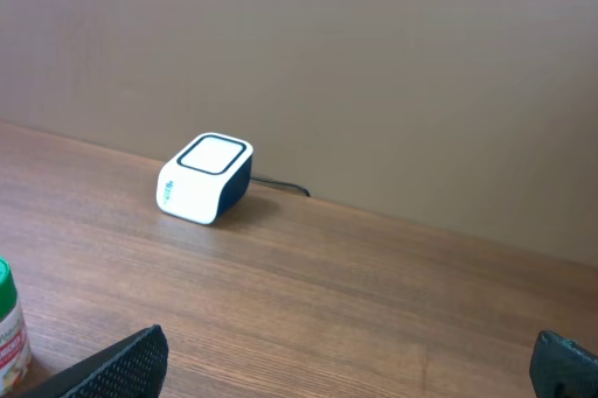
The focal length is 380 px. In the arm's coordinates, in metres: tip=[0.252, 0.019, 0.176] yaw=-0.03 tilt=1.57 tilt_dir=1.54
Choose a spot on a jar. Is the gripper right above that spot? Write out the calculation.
Jar: pixel (4, 337)
Spot straight below the gripper: below the picture
Offset right in the picture ≈ -0.195 m
Offset up in the picture ≈ 0.112 m
Picture right, in the arm's axes = (cos(yaw), sin(yaw)) = (cos(-0.03), sin(-0.03)) = (1.000, -0.030)
Picture up, in the arm's axes = (-sin(yaw), cos(yaw)) = (0.030, 1.000)
Move = offset right × picture right + offset up × picture up = -0.195 × (1.000, -0.030) + 0.112 × (0.030, 1.000) = (-0.192, 0.118) m
New position = tip + move = (0.252, 0.019) + (-0.192, 0.118) = (0.060, 0.137) m
Distance to move = √((-0.192)² + 0.118²) = 0.225 m
Lined up (within 0.02 m)? 0.225 ≥ 0.02, so no
